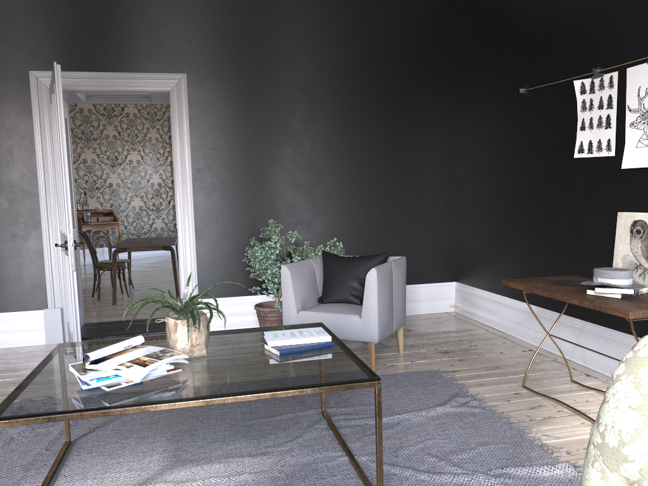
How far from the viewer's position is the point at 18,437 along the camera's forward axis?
3.13 m

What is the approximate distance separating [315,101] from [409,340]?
257 cm

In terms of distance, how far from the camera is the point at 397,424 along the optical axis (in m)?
3.17

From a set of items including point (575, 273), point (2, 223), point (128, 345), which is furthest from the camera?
point (2, 223)

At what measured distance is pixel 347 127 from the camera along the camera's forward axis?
581 cm

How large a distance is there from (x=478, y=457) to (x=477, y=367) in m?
1.51

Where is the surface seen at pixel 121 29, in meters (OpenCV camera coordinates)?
(-1.90, -2.10, 5.25)

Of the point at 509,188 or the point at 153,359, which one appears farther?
the point at 509,188

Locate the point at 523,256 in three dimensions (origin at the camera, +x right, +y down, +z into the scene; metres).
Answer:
(1.75, 0.02, 4.92)

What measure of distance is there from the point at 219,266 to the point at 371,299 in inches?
86.7

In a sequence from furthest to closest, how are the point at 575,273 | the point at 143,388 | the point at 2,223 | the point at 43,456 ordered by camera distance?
the point at 2,223 > the point at 575,273 > the point at 43,456 > the point at 143,388

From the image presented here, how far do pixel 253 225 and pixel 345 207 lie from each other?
3.23 ft

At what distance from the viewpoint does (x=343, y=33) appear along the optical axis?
18.8 feet

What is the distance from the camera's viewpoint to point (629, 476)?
4.03 feet

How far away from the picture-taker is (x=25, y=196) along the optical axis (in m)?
5.20

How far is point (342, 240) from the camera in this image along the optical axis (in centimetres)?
591

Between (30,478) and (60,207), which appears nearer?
(30,478)

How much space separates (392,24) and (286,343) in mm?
4295

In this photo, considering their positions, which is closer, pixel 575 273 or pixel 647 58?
pixel 647 58

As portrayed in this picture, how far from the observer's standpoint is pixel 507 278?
5198mm

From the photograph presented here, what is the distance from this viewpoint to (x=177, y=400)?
6.85 ft

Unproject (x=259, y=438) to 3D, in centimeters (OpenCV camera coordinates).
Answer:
(-35, 100, 304)

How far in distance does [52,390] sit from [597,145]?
12.1ft
